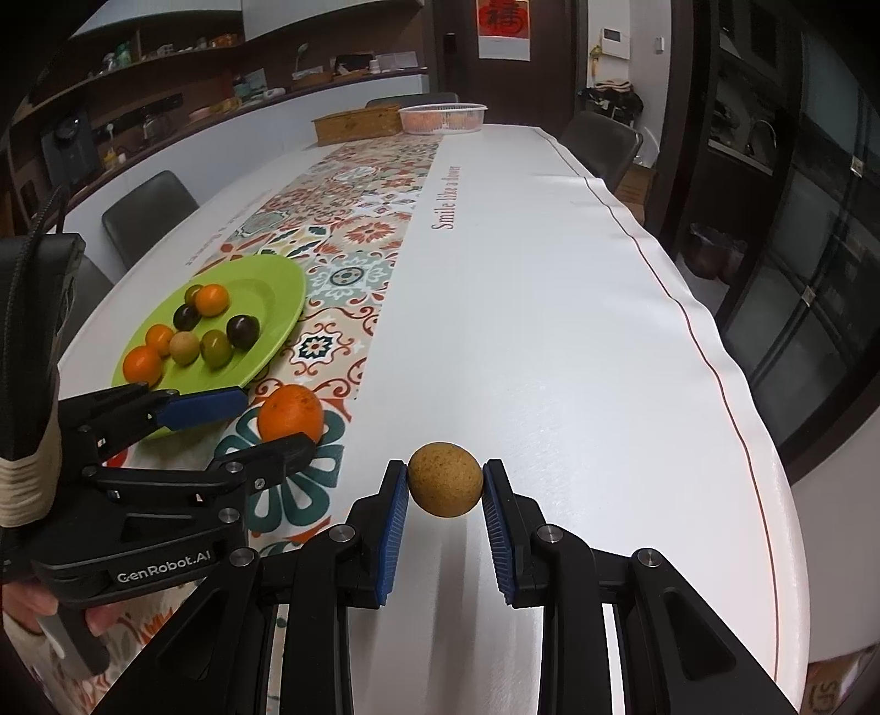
the depth move for the wicker box at x=368, y=122 to reach the small brown round fruit at x=444, y=472, relative to the camera, is closer
direction to move the orange at x=291, y=411 to reach the white basket at x=426, y=117, left or right: right
Vertical direction in the photo, the green plate at x=267, y=286 to the small brown round fruit at x=444, y=472: down.
To reach the green plate at x=267, y=286, the white basket at x=426, y=117 would have to move horizontally in the image, toward the left.
the green plate at x=267, y=286 is the destination; in depth from the camera, the white basket at x=426, y=117 goes closer
the depth move for the white basket at x=426, y=117 to reach the orange at x=291, y=411, relative to the camera, is closer
Left/right direction to push the orange at x=291, y=411 to the small brown round fruit at x=444, y=472: right.
Along the image's vertical axis, the orange at x=291, y=411 is displaced from the wicker box at x=368, y=122 in this direction: down.
